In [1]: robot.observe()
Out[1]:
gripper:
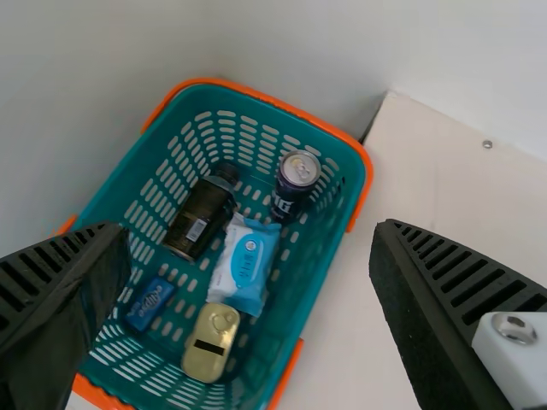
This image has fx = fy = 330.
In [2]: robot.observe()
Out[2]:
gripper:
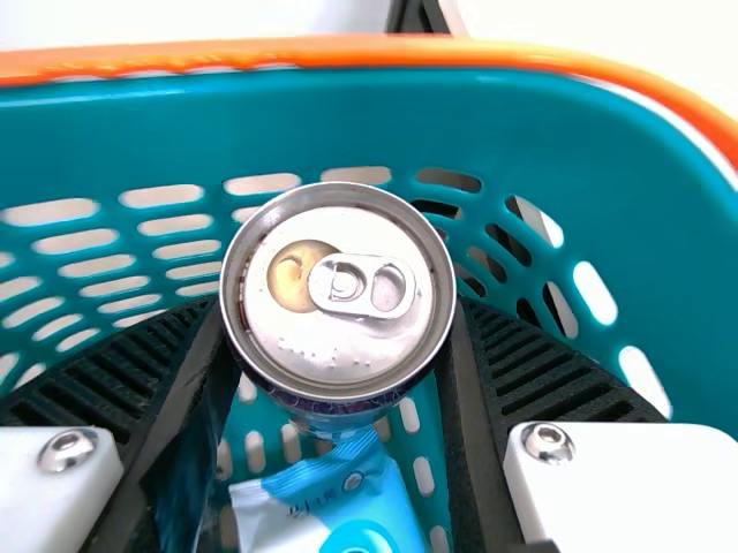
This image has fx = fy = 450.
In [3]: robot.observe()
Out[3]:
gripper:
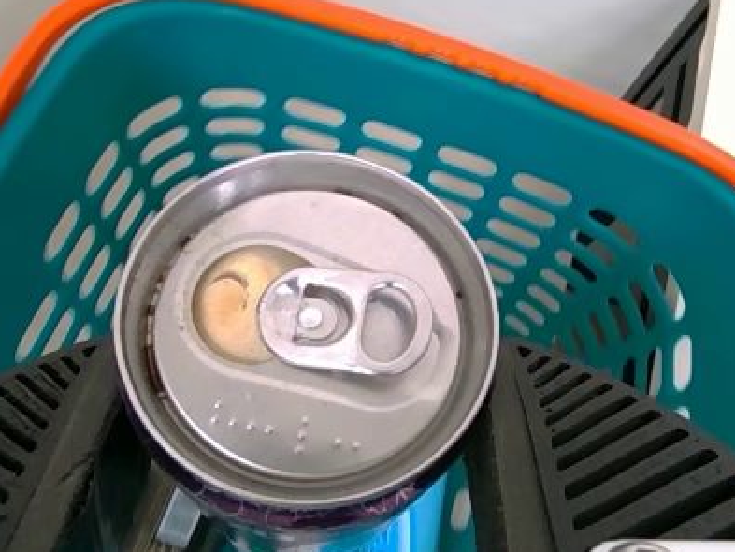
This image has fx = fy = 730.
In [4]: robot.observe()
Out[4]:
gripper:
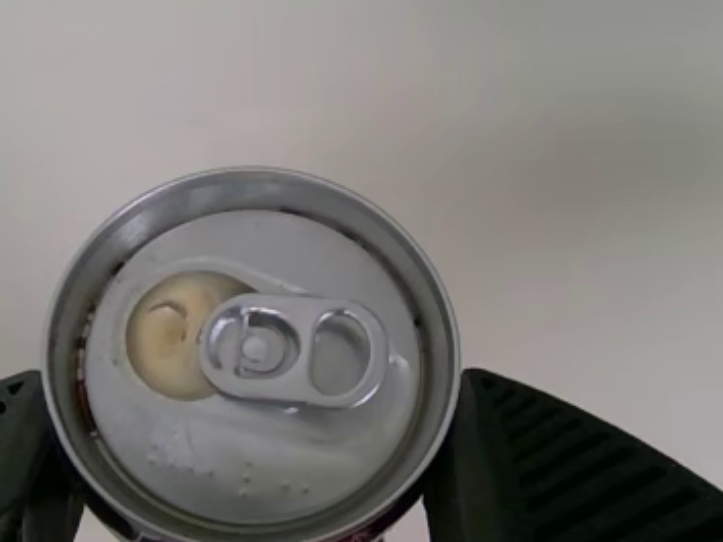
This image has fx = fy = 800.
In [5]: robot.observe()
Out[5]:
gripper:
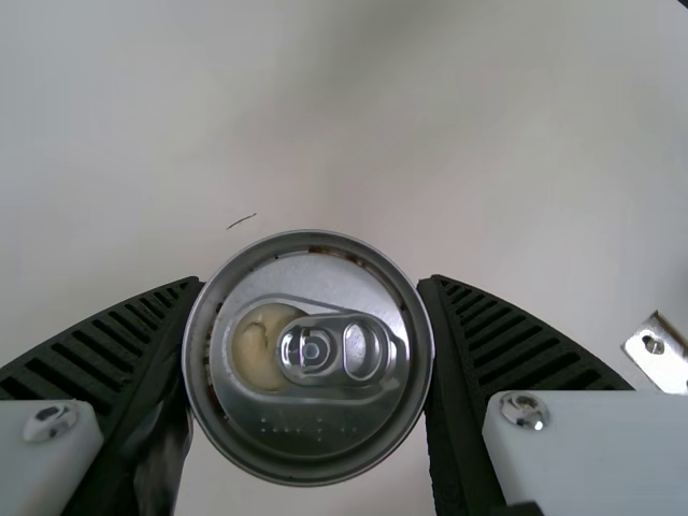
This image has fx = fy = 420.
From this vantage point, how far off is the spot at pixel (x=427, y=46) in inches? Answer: approximately 13 inches
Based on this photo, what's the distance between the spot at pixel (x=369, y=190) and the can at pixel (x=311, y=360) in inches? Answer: approximately 9 inches
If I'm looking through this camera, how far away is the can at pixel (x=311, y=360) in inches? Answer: approximately 4 inches
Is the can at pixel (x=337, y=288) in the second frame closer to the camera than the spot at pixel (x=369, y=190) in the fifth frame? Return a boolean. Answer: true
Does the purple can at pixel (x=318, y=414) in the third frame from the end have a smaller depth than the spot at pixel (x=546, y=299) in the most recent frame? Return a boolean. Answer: true
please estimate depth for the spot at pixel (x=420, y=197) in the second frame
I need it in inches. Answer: approximately 7 inches
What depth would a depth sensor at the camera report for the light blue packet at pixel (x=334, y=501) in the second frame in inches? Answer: approximately 8 inches
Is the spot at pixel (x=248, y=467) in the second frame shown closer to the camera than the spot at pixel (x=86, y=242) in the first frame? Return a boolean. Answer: false
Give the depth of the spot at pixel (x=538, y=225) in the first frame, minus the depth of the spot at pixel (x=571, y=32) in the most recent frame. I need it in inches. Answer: 5 inches
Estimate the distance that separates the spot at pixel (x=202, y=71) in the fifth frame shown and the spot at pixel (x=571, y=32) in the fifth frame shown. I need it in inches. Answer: approximately 12 inches
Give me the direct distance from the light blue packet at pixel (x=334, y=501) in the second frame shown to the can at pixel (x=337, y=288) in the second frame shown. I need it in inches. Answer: approximately 6 inches
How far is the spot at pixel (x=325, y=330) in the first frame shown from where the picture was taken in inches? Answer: approximately 15 inches
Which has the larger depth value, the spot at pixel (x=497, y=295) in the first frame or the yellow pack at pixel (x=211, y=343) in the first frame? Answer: the yellow pack at pixel (x=211, y=343) in the first frame
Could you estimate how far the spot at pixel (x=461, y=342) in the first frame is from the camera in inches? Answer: approximately 3 inches
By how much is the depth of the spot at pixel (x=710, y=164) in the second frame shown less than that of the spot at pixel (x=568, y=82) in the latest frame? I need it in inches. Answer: 9 inches
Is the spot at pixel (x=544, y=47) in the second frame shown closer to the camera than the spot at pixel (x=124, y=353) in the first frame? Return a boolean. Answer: true
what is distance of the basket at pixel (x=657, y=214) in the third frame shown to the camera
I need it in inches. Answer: approximately 11 inches
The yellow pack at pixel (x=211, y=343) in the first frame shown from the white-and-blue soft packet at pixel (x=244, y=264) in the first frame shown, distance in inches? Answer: approximately 5 inches
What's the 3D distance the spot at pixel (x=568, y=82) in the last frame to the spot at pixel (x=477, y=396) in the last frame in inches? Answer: approximately 13 inches
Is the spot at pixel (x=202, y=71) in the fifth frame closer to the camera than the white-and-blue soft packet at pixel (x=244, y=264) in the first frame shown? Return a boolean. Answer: true
